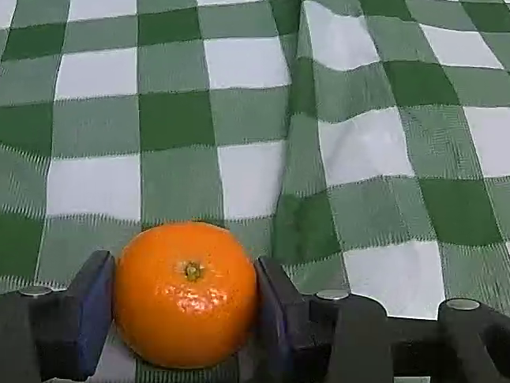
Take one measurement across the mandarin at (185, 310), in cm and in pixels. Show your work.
True size ≈ 3.4 cm
Opposite edges: (185, 222), (185, 369)
Size in pixels = 369 - 222 = 147 px
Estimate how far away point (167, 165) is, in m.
0.204
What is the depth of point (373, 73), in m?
0.218
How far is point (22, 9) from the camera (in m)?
0.277
